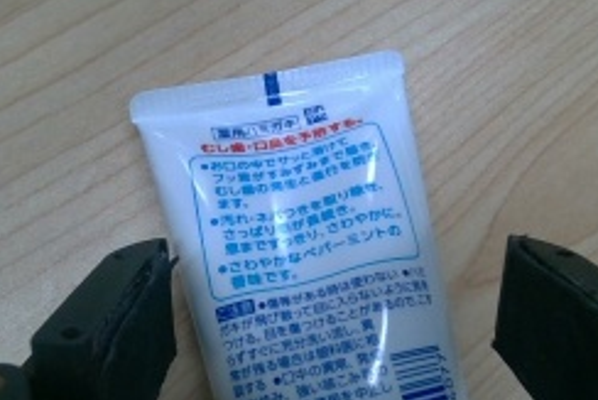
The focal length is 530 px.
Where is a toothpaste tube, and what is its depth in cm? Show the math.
Location: (314, 317)
Endpoints: (196, 337), (439, 290)
Size in the image = √((439 − 196)² + (337 − 290)²) = 248 px
Actual size ≈ 5.2 cm
Depth = focal length × actual size / size in the image = 530 × 5.2 / 248 = 11.1 cm
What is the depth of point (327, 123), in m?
0.117
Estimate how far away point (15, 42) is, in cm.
12.2
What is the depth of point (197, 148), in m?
0.114
